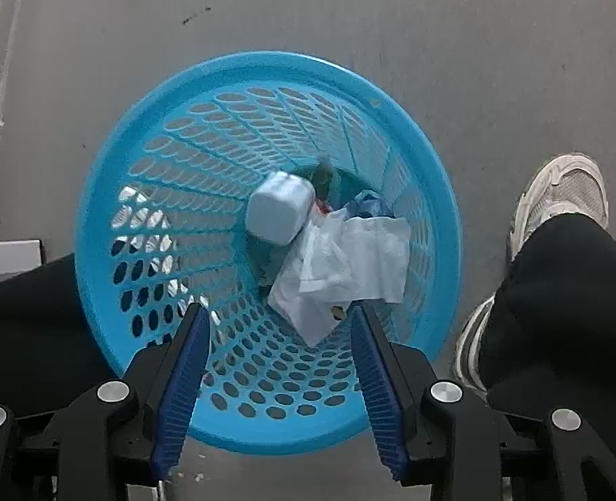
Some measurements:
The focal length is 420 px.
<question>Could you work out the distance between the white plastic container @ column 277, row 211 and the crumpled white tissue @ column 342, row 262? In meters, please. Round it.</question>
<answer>0.08 m.</answer>
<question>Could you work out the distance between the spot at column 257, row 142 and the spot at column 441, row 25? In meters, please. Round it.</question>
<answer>0.28 m.</answer>
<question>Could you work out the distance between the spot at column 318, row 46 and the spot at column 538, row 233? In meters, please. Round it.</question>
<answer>0.34 m.</answer>
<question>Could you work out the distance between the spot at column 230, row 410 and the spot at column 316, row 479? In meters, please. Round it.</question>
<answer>0.29 m.</answer>
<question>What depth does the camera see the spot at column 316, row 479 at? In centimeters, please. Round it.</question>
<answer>50 cm.</answer>
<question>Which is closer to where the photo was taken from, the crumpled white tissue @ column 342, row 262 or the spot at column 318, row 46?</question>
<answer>The crumpled white tissue @ column 342, row 262.</answer>
